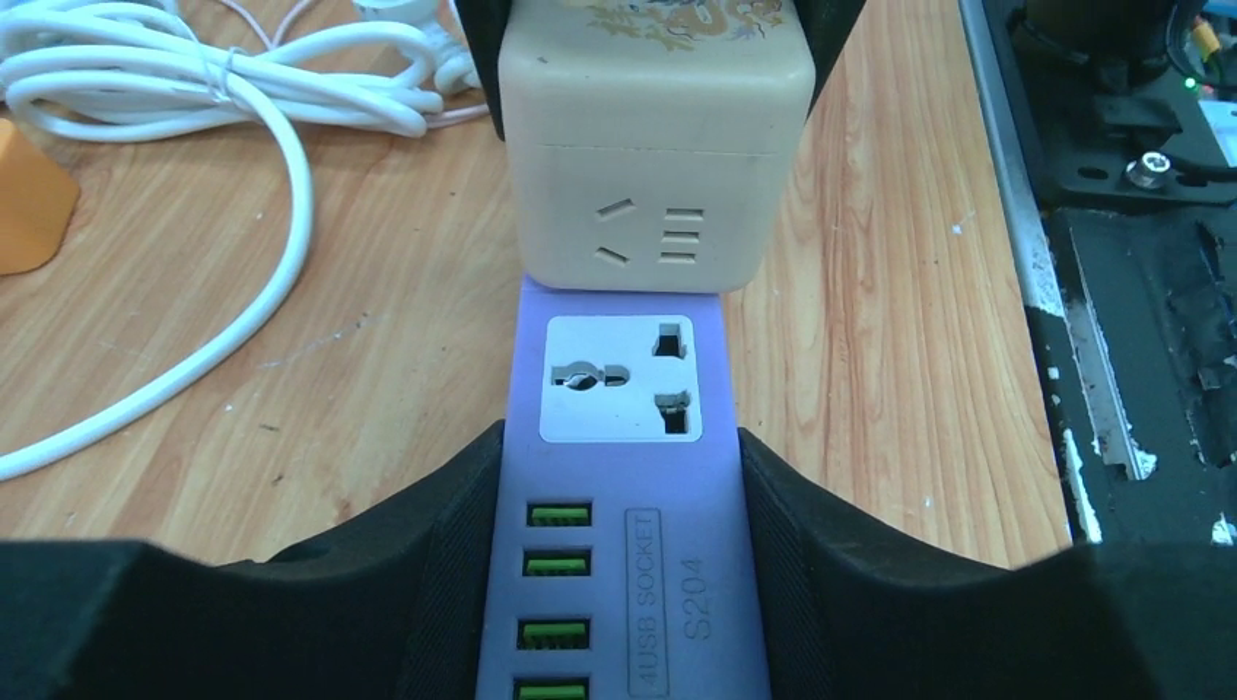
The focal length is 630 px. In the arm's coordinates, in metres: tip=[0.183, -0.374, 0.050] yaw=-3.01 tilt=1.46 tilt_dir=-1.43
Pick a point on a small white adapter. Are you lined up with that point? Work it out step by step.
Small white adapter: pixel (655, 88)
Where the gripper would land if lowered vertically: (626, 434)
Error right in the image ≈ 0.008 m
Error up in the image ≈ 0.029 m
Image right, in the arm's axes = (cos(yaw), sin(yaw)) = (cos(-3.01), sin(-3.01)) = (-0.991, -0.131)
Image up, in the arm's axes = (-sin(yaw), cos(yaw)) = (0.131, -0.991)
Move = error right · image right + error up · image up = 0.008 · (-0.991, -0.131) + 0.029 · (0.131, -0.991) = (-0.004, -0.030) m
Target = tip + move = (0.183, -0.374) + (-0.004, -0.030) = (0.179, -0.404) m
Length of the move = √((-0.004)² + (-0.030)²) = 0.030 m
Lined up (within 0.02 m)? 0.030 ≥ 0.02, so no
